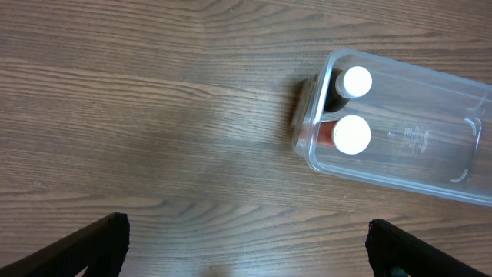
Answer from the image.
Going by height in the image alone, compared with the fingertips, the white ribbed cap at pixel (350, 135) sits higher.
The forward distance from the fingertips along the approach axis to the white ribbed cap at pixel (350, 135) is 126 mm.
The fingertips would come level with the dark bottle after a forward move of 169 mm.
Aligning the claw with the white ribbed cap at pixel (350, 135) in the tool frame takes 91 mm right and 20 mm down.
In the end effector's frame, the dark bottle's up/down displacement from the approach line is 16 mm up.
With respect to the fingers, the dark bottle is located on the right.
